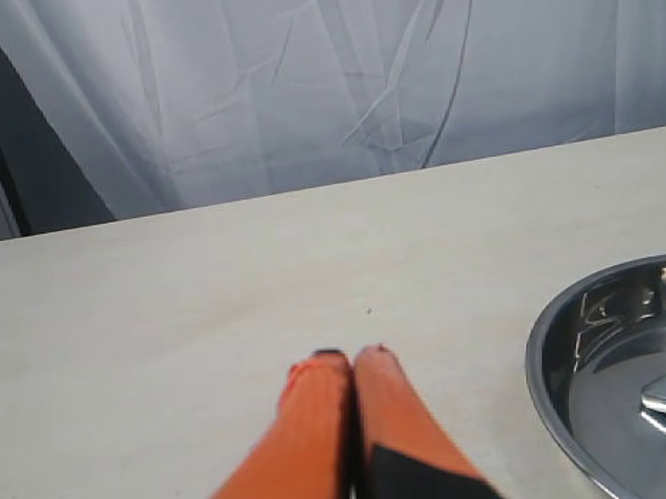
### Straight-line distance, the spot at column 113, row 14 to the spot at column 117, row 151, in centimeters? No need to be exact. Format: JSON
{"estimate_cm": 15}

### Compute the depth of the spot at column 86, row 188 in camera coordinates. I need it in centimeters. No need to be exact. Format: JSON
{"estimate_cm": 83}

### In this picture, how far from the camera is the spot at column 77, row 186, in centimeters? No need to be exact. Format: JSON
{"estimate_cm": 84}

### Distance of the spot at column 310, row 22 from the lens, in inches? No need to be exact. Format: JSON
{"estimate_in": 29}

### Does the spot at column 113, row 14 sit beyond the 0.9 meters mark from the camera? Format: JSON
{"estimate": false}

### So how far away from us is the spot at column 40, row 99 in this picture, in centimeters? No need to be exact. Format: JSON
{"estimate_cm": 76}

